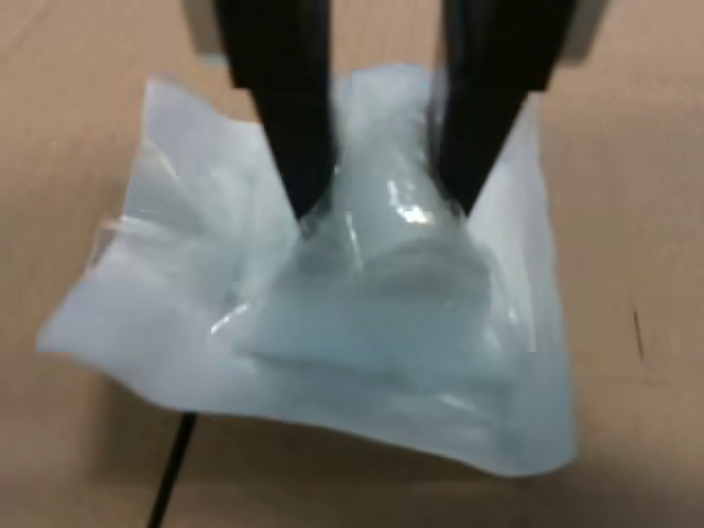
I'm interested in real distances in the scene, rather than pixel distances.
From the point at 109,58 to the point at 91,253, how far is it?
0.070 metres

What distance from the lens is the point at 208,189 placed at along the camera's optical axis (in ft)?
0.415

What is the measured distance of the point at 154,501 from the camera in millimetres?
96

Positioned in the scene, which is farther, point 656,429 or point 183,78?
point 183,78

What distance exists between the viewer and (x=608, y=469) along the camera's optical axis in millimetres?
100

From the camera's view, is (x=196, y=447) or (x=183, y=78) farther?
(x=183, y=78)

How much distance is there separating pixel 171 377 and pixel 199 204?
34 mm

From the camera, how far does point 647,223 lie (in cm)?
13.5

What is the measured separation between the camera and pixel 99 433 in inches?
4.04

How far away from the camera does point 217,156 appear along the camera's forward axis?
13.3cm

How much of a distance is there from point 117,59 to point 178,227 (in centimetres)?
7.6

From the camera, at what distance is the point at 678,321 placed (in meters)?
0.119

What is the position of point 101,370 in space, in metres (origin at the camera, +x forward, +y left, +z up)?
(0.108, 0.040, -0.017)

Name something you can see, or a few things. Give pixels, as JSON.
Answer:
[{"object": "packet", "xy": [330, 319]}]

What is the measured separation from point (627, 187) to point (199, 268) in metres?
0.089

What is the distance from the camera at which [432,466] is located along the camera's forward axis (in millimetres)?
100

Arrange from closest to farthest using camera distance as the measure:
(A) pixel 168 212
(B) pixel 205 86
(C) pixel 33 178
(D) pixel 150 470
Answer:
(D) pixel 150 470 → (A) pixel 168 212 → (C) pixel 33 178 → (B) pixel 205 86

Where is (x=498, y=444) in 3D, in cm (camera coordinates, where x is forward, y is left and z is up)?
(10.1, -2.1, -2.7)
